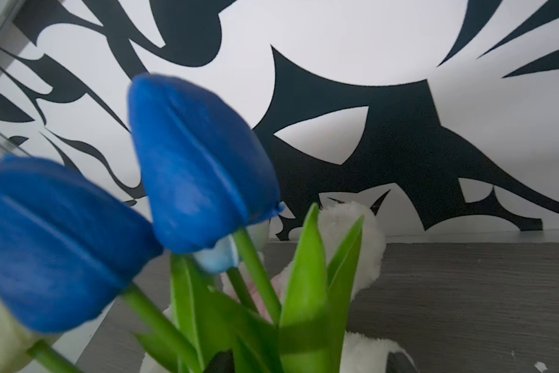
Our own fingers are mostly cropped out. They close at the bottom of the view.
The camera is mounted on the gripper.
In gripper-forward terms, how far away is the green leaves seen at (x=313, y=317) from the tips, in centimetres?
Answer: 0.9 centimetres
